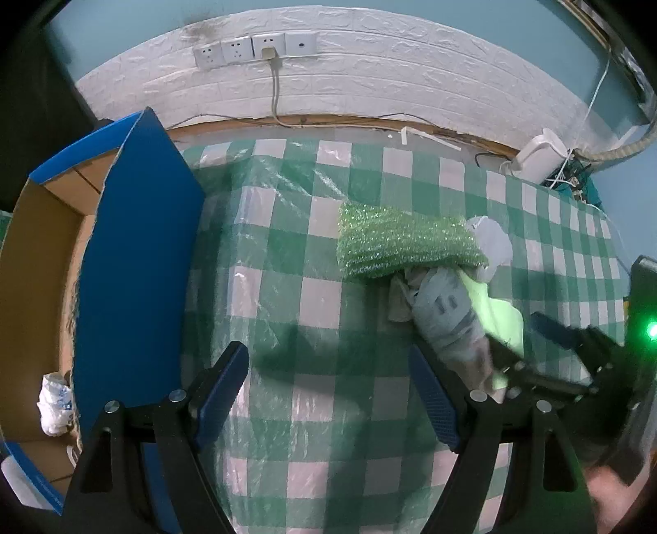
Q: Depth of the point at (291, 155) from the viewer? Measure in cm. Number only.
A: 20
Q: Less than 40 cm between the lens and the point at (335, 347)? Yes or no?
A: yes
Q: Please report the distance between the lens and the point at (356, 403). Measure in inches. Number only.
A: 7
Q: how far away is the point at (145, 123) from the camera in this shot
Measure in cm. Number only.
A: 10
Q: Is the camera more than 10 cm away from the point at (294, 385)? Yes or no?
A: yes
